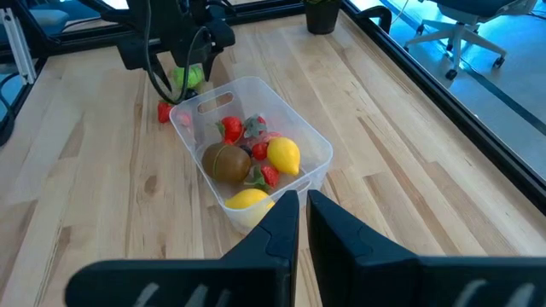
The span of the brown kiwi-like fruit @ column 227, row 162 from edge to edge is 67 millimetres.
